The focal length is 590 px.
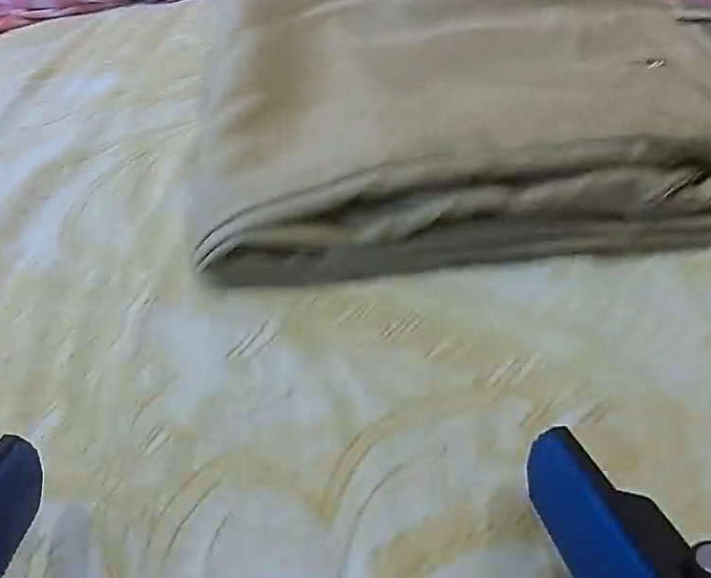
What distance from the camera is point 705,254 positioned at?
0.611ft

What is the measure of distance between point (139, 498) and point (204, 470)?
1.6cm

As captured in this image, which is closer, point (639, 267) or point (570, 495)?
point (570, 495)

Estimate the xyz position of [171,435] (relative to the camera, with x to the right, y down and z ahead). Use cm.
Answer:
(-4.2, 3.5, 13.0)

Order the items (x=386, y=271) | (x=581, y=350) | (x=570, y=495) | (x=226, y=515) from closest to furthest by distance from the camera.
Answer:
(x=570, y=495) < (x=226, y=515) < (x=581, y=350) < (x=386, y=271)

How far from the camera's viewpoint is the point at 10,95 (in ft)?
0.887

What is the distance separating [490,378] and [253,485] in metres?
0.064

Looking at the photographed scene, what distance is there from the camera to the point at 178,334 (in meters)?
0.153

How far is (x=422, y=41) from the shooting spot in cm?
26.8

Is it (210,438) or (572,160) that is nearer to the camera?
(210,438)

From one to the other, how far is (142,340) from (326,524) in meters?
0.071

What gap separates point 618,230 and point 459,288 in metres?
0.060

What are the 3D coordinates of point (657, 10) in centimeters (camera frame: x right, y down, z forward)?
(21.3, -18.6, 33.2)

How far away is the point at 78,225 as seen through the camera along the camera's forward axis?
186mm

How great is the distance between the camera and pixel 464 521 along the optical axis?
11.7 centimetres

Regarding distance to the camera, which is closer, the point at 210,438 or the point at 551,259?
the point at 210,438

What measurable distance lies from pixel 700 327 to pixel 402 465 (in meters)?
0.106

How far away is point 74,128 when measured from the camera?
23.8cm

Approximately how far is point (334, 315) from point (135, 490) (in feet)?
0.231

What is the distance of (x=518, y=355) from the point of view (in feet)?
0.496

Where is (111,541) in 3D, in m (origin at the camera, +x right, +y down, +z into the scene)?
(-0.050, 0.054, 0.109)

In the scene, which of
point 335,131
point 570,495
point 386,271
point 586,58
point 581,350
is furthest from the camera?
point 586,58

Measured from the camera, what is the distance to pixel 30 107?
259mm
